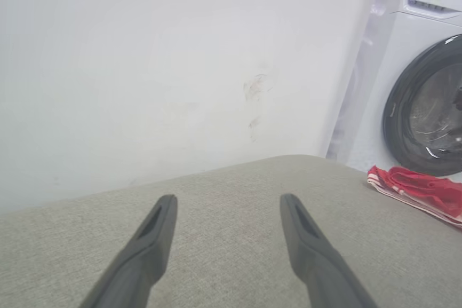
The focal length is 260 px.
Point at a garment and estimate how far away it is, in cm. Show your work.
Location: (436, 200)
Opposite edges: (436, 217), (453, 182)
Apparent size = √((453 − 436)² + (217 − 182)²) = 39 px
True size ≈ 5.6 cm
Distance = focal length × true size ÷ apparent size = 260 × 5.6 ÷ 39 = 37.3 cm
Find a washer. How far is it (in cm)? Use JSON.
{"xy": [366, 123], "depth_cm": 86.2}
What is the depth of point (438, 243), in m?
0.304
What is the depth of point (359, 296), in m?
0.062
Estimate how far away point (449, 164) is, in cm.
80.4
